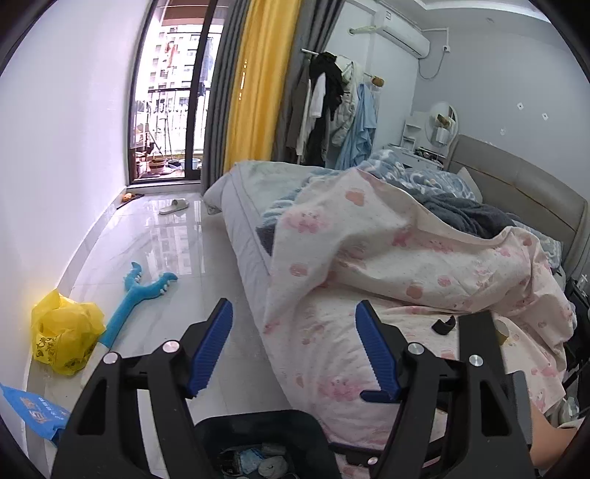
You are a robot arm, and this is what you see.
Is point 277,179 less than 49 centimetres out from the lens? no
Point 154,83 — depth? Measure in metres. 1.789 metres
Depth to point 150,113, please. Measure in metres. 2.012 metres
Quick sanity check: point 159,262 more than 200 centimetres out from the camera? no
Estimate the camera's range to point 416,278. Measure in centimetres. 32.8 centimetres
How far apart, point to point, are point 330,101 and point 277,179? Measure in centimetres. 120.9 centimetres
